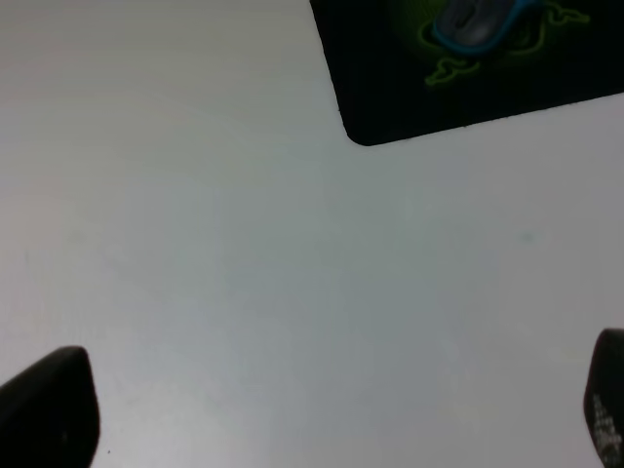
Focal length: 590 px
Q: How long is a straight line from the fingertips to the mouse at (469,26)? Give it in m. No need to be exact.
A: Around 0.42 m.
